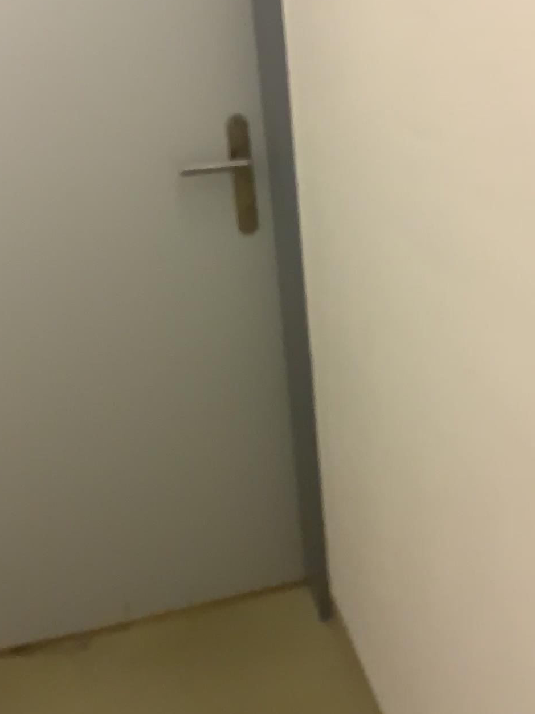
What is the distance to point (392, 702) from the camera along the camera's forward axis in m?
1.64

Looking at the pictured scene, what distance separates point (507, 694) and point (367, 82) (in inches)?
29.5

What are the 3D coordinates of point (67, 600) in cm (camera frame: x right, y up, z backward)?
(-43, -52, -205)

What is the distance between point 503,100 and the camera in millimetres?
802

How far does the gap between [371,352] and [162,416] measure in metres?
0.70

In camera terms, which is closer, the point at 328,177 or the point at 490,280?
the point at 490,280

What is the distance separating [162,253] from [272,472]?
1.84 feet

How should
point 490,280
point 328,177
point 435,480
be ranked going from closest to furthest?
point 490,280 < point 435,480 < point 328,177

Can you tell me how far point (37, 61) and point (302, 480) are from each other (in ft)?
3.34

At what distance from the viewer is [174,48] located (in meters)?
1.61

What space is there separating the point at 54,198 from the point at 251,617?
1.02 meters

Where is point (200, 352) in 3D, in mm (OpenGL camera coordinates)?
(-136, 10, -1877)

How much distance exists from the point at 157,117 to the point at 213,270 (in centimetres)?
32

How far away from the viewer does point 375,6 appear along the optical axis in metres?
1.08

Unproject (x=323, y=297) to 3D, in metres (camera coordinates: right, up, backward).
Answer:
(0.10, 0.10, -1.56)

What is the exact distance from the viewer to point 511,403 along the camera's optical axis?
905 mm

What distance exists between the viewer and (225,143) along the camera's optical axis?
1.70 metres

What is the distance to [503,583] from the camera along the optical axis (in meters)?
1.02

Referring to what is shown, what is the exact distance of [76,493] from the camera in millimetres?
1950

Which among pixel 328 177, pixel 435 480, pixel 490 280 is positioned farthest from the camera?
pixel 328 177

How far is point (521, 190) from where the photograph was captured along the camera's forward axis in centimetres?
79
